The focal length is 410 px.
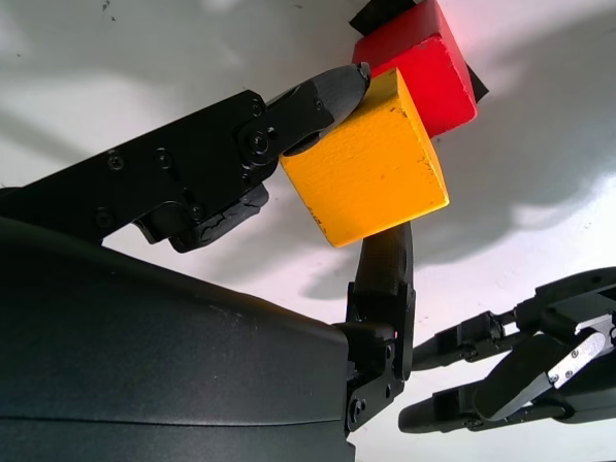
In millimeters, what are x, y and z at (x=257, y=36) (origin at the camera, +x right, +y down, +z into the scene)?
(-30, -114, 237)

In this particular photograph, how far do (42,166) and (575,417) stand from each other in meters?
0.421

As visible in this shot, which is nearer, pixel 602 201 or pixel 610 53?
pixel 610 53

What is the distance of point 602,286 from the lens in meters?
0.207

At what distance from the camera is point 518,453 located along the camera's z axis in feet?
2.105

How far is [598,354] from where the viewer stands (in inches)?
7.79

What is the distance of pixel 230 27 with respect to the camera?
0.773ft

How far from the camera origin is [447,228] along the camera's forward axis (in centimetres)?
32.0

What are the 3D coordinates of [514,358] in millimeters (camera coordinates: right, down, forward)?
(106, 66, 206)

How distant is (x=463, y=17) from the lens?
0.209 metres

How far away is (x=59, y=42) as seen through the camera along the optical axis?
260 millimetres

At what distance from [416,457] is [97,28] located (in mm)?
787

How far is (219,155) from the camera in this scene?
0.089 m

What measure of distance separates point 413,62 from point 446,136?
0.317 ft

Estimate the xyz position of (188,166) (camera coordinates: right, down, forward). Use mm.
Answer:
(-25, -13, 85)

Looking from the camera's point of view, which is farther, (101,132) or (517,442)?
(517,442)

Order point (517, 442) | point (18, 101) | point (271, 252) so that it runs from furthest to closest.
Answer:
point (517, 442)
point (271, 252)
point (18, 101)

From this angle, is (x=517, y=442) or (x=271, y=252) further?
(x=517, y=442)

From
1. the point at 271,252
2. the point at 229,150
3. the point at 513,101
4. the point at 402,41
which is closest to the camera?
the point at 229,150

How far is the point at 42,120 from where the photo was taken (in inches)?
12.09

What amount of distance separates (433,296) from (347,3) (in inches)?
10.62

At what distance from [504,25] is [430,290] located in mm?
237

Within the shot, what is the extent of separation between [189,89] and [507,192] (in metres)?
0.230
